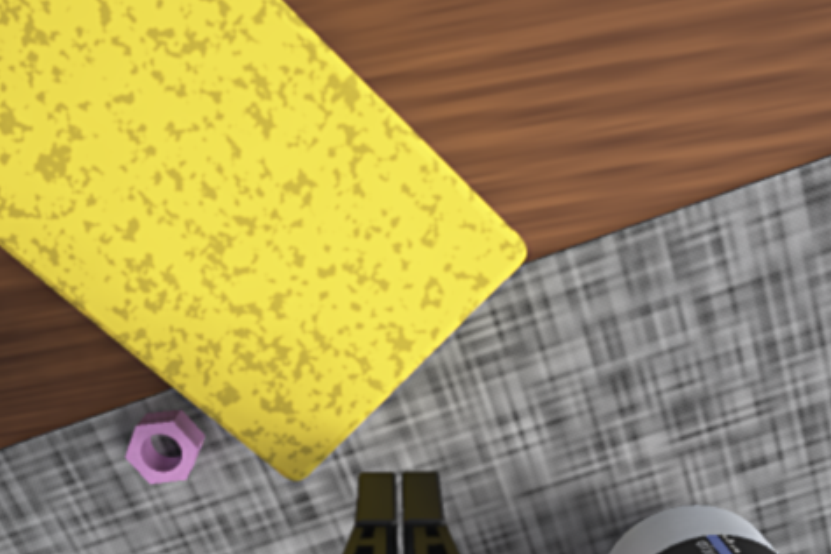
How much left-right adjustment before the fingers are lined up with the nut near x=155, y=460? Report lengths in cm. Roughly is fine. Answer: 6 to the left
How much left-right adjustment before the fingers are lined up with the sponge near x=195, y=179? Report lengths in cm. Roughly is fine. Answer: 4 to the left
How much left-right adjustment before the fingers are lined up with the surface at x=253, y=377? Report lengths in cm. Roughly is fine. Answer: 3 to the left
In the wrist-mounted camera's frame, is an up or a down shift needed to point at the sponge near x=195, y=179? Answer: up
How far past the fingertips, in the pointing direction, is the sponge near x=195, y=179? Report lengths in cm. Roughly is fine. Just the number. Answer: 1
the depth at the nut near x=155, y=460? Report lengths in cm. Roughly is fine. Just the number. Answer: 19
